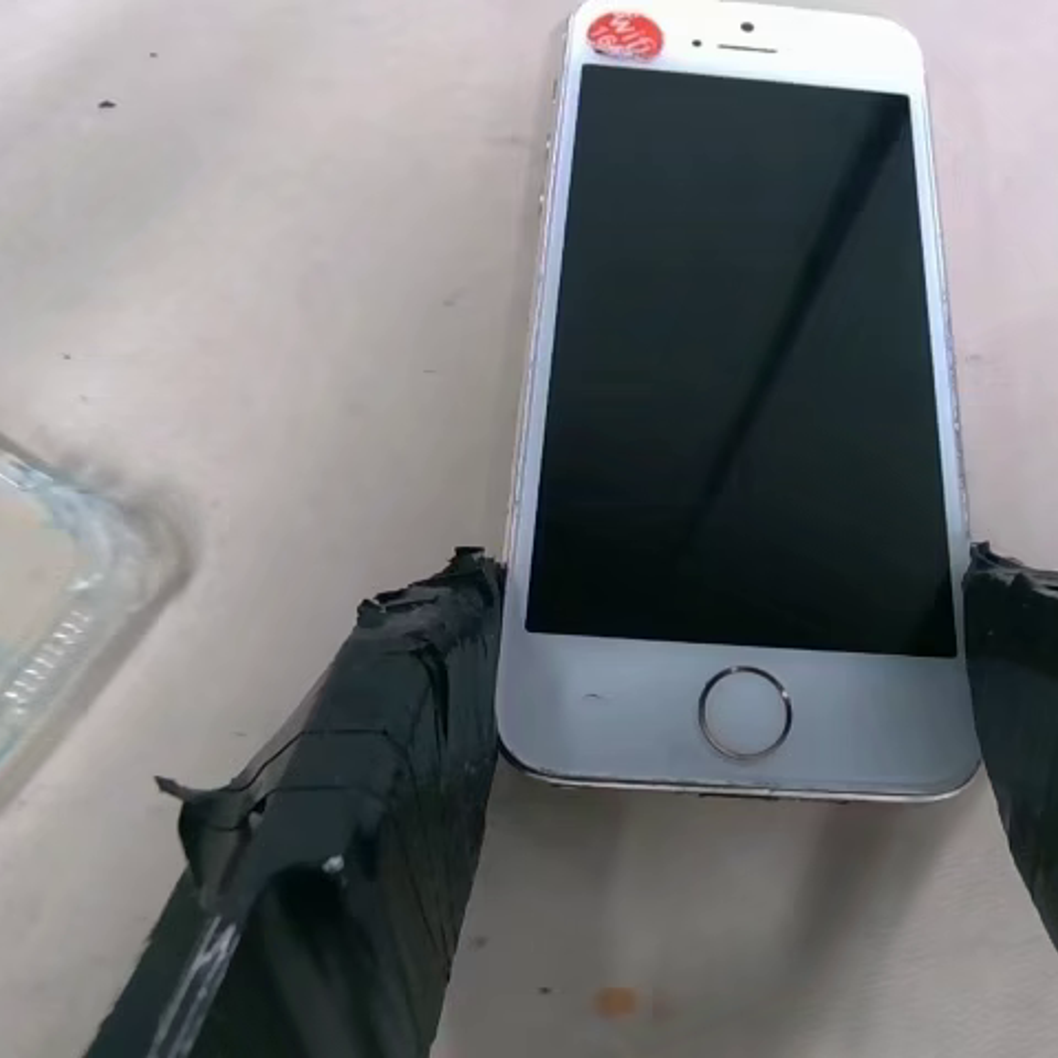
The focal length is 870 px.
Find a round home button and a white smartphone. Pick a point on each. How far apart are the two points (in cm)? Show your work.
Round home button: pixel (743, 710), depth ~ 9.5 cm
White smartphone: pixel (787, 490), depth ~ 10.6 cm
Gap in the image plane ~ 2.5 cm
Depth gap = 10.6 - 9.5 = 1.1 cm
Distance = sqrt(gap in the image plane**2 + depth gap**2) = sqrt(2.5**2 + 1.1**2) = 2.7 cm
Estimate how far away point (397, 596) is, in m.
0.090
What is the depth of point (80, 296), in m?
0.120
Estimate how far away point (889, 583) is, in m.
0.102
